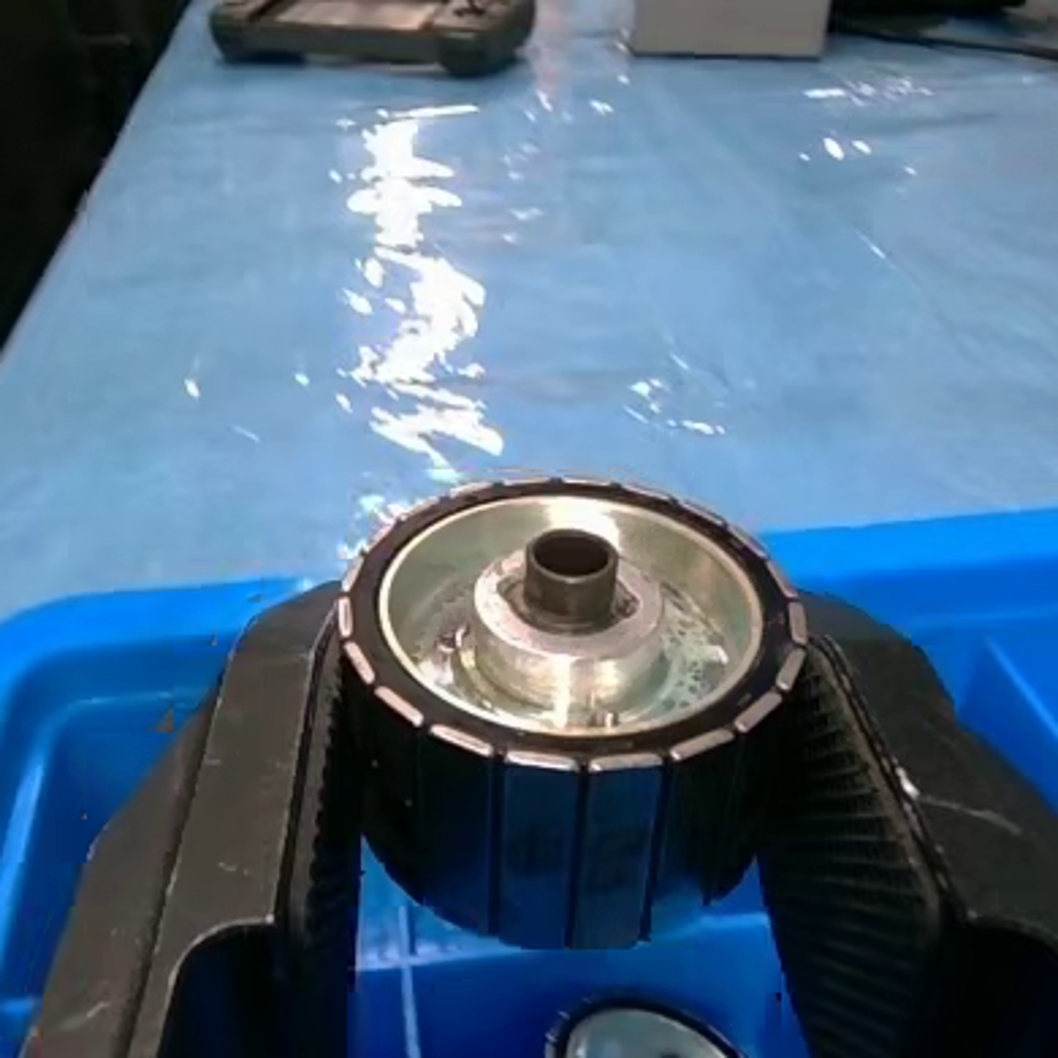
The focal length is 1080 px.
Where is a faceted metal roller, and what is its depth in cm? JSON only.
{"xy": [576, 652], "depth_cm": 7.8}
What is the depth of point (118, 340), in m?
0.386
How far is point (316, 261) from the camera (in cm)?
43.3
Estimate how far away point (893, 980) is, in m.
0.064
